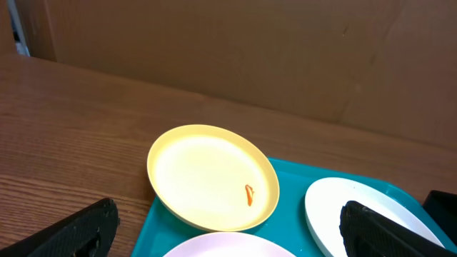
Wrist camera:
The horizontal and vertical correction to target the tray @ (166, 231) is 70mm to the left and 144mm down.
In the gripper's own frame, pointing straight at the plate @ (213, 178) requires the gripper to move down.
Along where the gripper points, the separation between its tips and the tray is 110mm.
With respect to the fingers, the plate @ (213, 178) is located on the left.
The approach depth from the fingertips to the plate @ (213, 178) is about 199mm.
